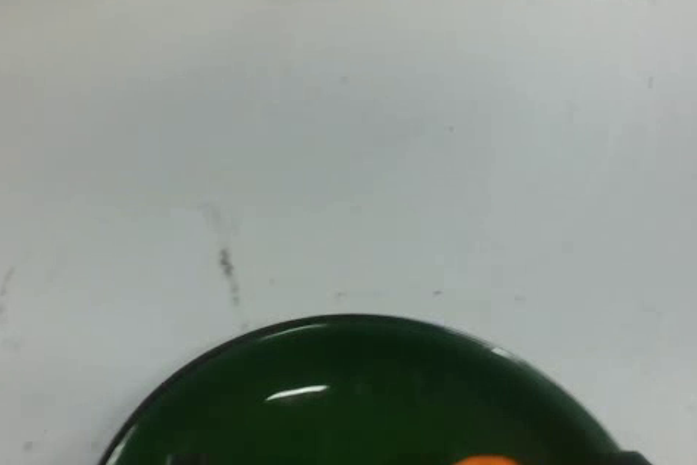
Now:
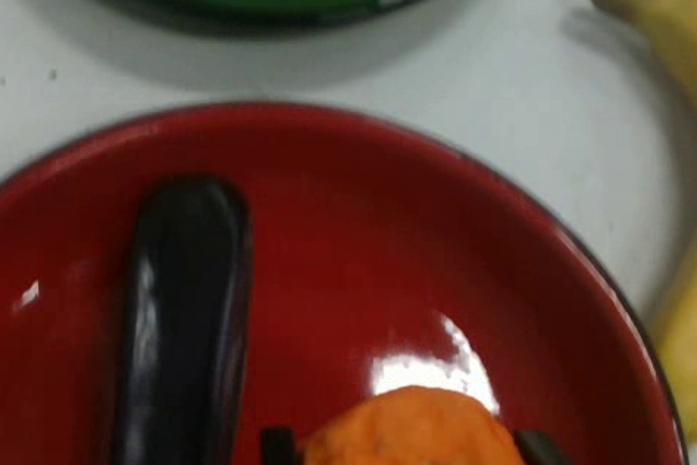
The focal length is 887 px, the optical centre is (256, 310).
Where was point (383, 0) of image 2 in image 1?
out of view
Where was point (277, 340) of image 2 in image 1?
out of view
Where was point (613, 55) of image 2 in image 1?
out of view
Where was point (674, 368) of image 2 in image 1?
out of view
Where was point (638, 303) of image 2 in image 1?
out of view
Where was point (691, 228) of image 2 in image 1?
out of view
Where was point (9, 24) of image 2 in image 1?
out of view
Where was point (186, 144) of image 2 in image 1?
out of view
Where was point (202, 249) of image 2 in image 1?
out of view
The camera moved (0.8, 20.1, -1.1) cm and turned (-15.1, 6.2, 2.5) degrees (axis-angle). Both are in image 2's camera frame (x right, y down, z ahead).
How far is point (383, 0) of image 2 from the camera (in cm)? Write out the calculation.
Same point in image 1: out of view, so can't triangulate
Depth by eye ≈ 32.7 cm
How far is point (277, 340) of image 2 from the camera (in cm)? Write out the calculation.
Same point in image 1: out of view, so can't triangulate
Depth by eye ≈ 30.3 cm
